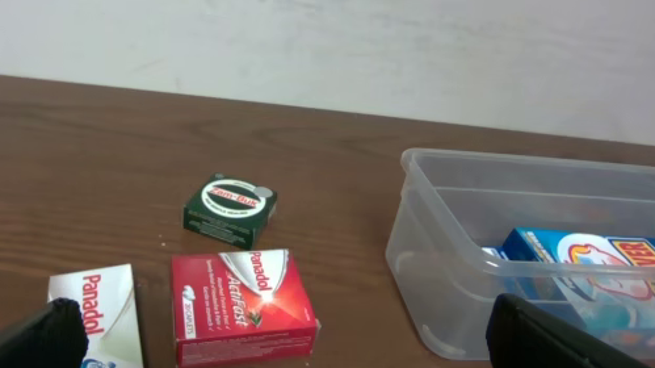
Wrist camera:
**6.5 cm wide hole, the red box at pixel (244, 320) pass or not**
Nope

